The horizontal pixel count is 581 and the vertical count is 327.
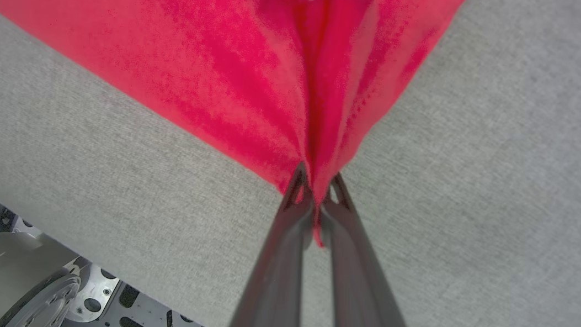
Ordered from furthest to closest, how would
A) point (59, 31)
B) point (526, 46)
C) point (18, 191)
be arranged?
point (18, 191), point (59, 31), point (526, 46)

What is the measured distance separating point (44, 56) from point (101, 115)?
4.0cm

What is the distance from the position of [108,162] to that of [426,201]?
16.6 cm

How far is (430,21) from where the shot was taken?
106 mm

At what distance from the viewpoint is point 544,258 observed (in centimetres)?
13.3

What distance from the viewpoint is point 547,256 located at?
132 mm

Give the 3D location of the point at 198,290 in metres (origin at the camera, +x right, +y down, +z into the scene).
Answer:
(-0.055, 0.076, 0.169)

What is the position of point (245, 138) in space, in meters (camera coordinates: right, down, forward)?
(-0.021, -0.012, 0.132)

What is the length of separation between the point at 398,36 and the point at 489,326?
170 mm

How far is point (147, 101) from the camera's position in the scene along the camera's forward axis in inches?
5.32

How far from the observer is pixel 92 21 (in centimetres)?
12.7

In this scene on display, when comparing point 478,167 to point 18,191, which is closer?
point 478,167

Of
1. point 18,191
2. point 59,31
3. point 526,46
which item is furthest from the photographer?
point 18,191

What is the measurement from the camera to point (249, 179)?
139 millimetres

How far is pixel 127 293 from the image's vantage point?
15.76 inches

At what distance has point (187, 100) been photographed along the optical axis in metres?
0.132

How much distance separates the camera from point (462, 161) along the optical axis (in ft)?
0.406

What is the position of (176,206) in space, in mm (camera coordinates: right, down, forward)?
(-61, 23, 151)

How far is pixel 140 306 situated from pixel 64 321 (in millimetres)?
135

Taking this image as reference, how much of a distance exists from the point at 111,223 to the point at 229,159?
0.281ft

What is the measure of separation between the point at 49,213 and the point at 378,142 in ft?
0.645

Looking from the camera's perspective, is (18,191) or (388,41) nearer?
(388,41)
